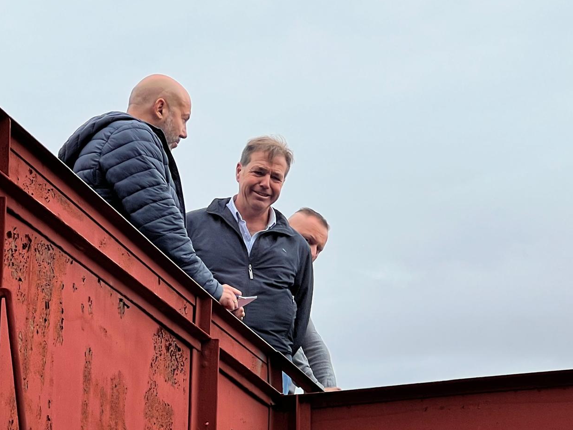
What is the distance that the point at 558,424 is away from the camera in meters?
6.30

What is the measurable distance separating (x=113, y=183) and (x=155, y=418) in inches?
43.0

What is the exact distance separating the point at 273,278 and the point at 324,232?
5.12 feet

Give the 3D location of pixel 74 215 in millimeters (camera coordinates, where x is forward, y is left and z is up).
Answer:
(4760, 865, -1)

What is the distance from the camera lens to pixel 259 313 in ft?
22.1

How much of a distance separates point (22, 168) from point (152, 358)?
1.32 meters

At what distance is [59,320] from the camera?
4.53 metres

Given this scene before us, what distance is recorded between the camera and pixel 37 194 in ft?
14.7

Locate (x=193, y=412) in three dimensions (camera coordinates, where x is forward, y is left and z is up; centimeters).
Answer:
(575, 46, -97)

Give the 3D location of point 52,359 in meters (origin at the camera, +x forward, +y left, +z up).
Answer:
(4.44, 0.89, -0.55)

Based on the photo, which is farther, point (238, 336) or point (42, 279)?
point (238, 336)

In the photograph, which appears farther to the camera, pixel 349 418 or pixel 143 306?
pixel 349 418

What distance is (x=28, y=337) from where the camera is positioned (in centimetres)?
428

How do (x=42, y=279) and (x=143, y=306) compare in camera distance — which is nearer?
(x=42, y=279)

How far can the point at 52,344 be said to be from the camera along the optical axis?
4.45 meters

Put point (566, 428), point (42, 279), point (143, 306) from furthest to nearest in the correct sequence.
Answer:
1. point (566, 428)
2. point (143, 306)
3. point (42, 279)

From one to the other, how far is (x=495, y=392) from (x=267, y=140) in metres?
1.99

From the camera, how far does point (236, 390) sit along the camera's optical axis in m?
6.33

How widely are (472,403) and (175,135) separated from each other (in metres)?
2.20

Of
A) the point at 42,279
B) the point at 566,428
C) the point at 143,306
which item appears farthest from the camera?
the point at 566,428

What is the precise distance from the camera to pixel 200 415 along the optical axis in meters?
5.80

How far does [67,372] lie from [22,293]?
16.6 inches

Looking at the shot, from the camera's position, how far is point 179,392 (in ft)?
18.4
